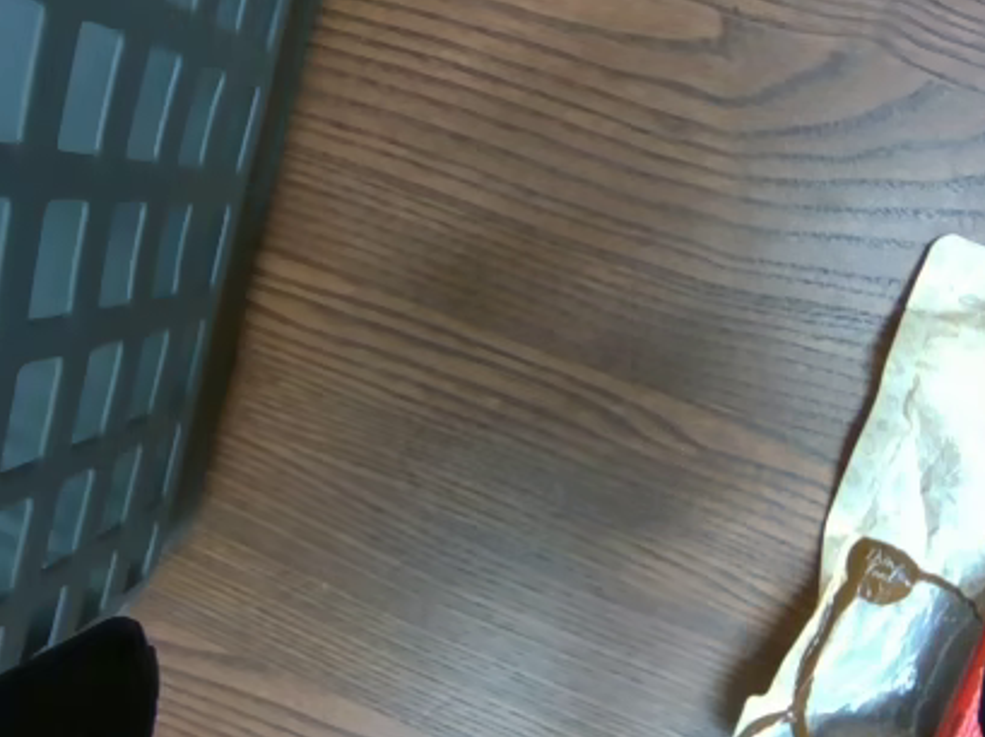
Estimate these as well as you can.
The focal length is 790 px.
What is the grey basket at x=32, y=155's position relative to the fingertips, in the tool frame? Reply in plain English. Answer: To get to the grey basket at x=32, y=155: 97 millimetres to the left, 48 millimetres up and 77 millimetres forward.
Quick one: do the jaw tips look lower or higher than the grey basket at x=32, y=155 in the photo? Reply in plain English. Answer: In the photo, the jaw tips appear lower than the grey basket at x=32, y=155.
